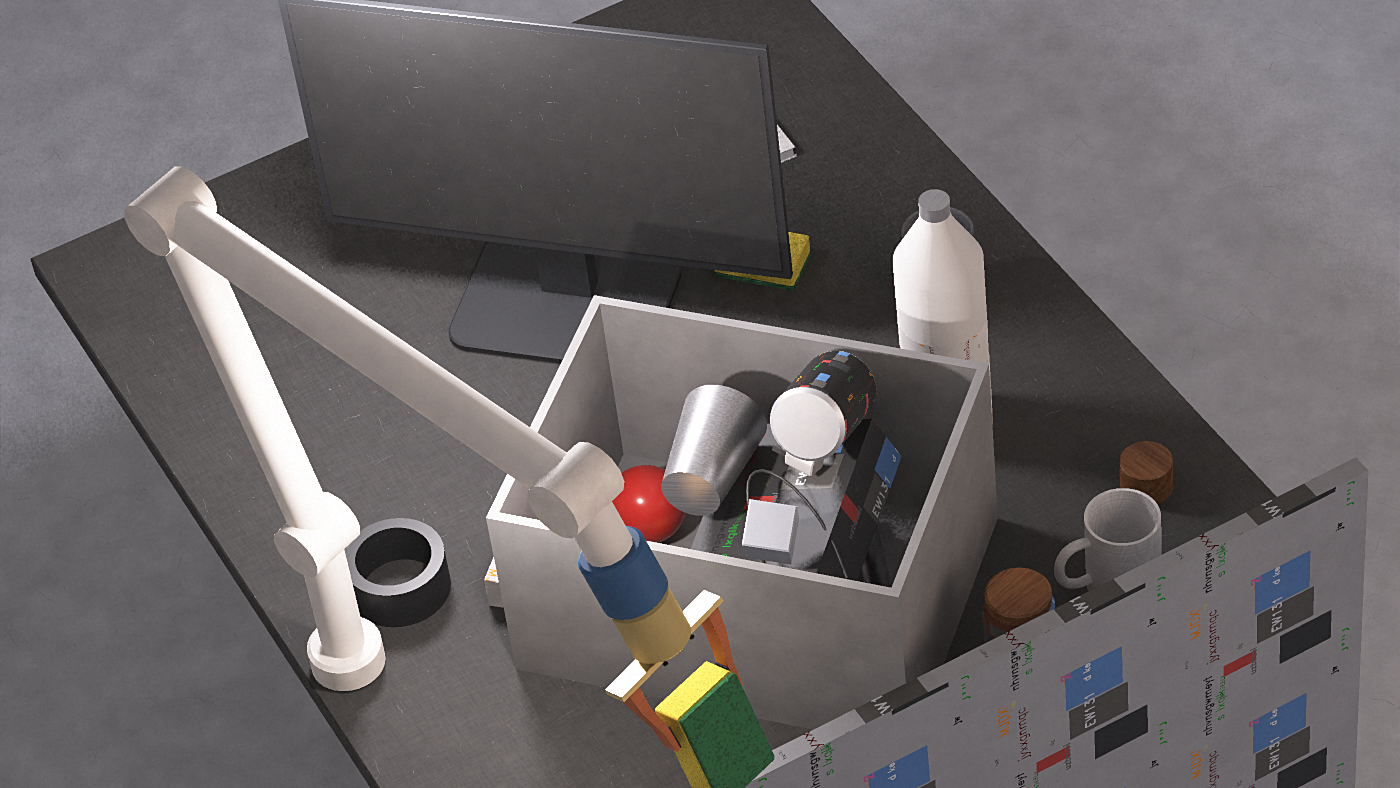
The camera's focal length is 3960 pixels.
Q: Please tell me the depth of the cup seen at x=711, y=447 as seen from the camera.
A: 3.8 meters.
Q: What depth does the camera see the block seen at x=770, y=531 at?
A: 3.7 meters.
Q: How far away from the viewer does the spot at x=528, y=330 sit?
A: 4.1 meters.
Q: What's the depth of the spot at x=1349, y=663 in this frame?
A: 3.9 meters.
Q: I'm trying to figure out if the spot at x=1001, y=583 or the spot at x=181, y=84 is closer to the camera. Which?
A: The spot at x=1001, y=583.
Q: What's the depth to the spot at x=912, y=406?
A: 3.8 meters.
